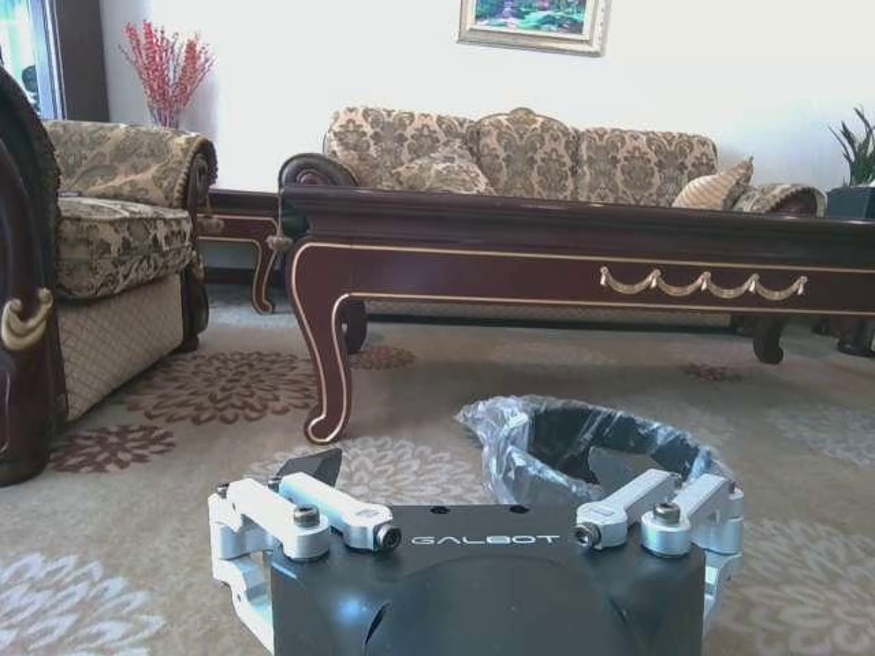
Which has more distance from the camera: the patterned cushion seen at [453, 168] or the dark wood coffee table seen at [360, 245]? The patterned cushion
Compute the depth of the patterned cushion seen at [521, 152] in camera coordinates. ~274.2 cm
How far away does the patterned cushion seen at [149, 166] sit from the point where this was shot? ~148.0 cm
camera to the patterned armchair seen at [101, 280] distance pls ~104.0 cm
